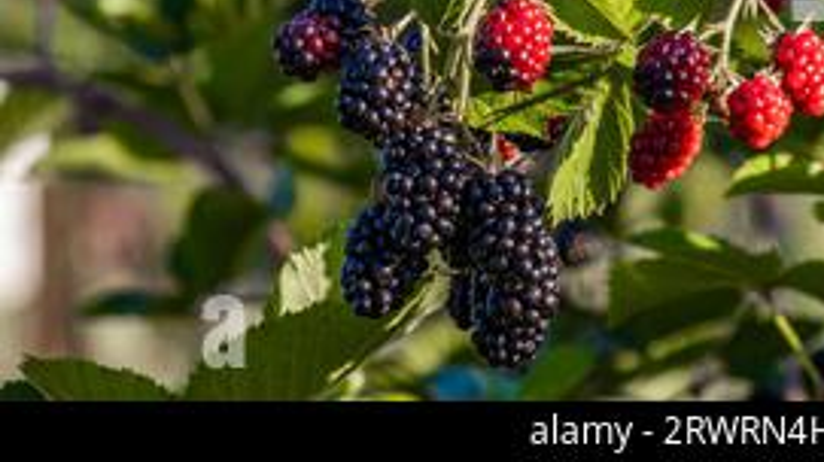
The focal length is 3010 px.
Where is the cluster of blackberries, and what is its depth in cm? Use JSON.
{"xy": [436, 171], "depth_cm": 56.6}
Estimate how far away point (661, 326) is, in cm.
81.3
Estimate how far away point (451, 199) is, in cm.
56.5
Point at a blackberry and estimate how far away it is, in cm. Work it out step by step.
Pixel: (509, 268)
Opposite edges: (506, 171), (515, 366)
Apparent span = sqrt((515 - 506)^2 + (366 - 171)^2) = 195 px
Physical span: about 3.7 cm
Distance from the camera = focal length * physical span / apparent span = 3010 * 3.7 / 195 = 57.1 cm
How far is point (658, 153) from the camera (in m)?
0.613
